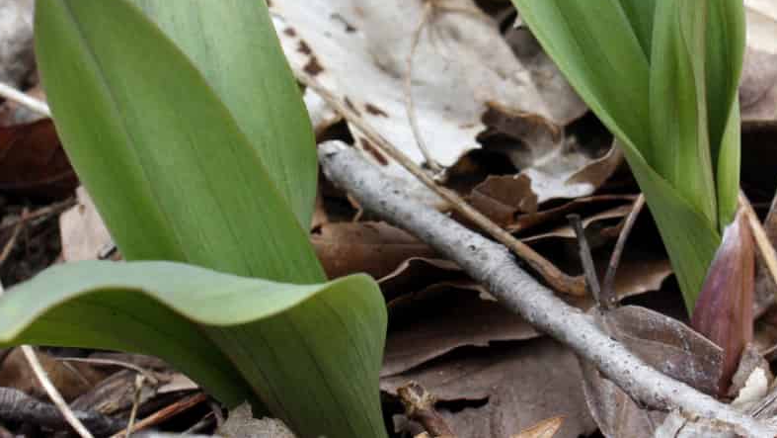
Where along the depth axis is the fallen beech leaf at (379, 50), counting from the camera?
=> 33.8 cm.
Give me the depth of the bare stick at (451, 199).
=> 27.7 cm.
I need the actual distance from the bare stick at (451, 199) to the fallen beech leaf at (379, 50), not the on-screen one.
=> 6.5 cm.
